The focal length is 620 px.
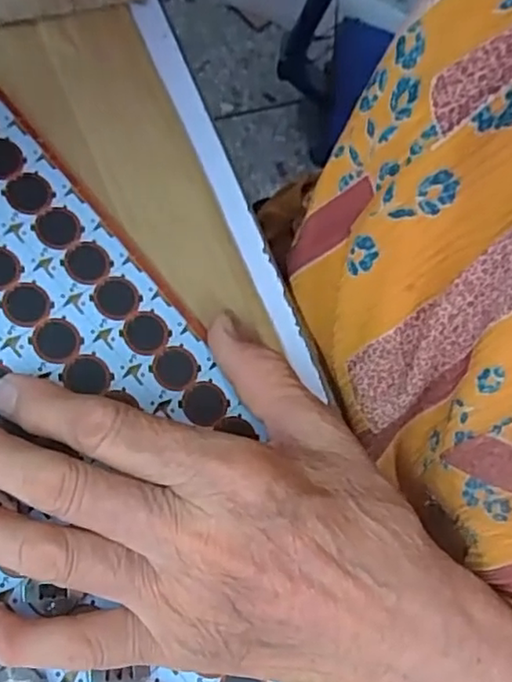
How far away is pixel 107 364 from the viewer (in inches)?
9.30

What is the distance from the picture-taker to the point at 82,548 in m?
0.17

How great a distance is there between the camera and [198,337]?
25.3cm

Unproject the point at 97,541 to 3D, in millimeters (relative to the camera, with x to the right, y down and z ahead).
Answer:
(-49, 62, 178)

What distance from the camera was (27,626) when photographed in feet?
0.57

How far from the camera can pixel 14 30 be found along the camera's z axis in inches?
11.02

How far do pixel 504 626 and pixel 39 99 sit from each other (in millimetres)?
265

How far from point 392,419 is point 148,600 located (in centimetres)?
12.3

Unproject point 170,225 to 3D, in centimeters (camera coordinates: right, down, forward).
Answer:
(-3.8, -4.5, 27.2)

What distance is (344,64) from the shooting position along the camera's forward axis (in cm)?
147.7

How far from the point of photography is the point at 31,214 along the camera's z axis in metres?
0.25

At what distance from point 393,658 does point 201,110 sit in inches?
9.35

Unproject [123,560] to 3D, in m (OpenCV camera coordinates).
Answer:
(-0.041, 0.068, 0.178)

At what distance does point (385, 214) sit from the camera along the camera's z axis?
9.31 inches

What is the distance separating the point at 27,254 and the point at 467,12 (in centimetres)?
15.9

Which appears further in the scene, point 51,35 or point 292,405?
point 51,35

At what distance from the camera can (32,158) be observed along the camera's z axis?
258mm

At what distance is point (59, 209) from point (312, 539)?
0.16 metres

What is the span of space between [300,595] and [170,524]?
4.7 centimetres
